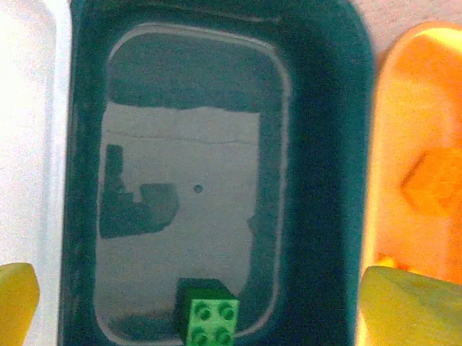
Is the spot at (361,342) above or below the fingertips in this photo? below
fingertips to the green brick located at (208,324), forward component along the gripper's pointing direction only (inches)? 2.7 in
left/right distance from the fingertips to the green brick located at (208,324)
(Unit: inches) right 0.3 in
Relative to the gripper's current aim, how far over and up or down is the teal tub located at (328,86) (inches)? right 3.2 in; up 0.8 in
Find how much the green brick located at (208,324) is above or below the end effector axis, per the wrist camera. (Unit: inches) down 4.3 in
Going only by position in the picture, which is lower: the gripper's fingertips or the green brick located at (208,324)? the green brick located at (208,324)
